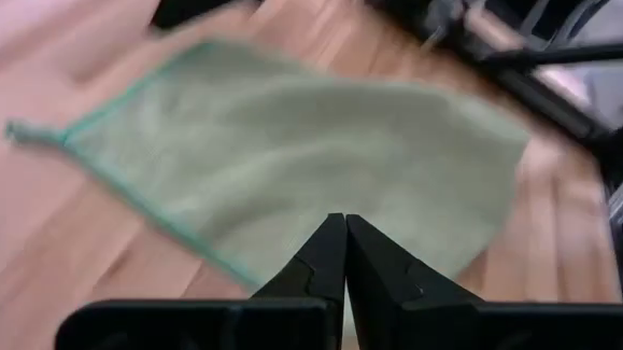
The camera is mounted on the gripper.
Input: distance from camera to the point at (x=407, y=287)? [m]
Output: 0.062
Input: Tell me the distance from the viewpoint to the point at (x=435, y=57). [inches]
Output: 17.0
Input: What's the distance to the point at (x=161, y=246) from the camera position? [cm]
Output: 20.8
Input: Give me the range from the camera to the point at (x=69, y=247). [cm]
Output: 18.9
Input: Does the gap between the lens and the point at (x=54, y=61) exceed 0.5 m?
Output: No
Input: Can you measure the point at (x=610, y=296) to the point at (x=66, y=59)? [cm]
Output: 53.2
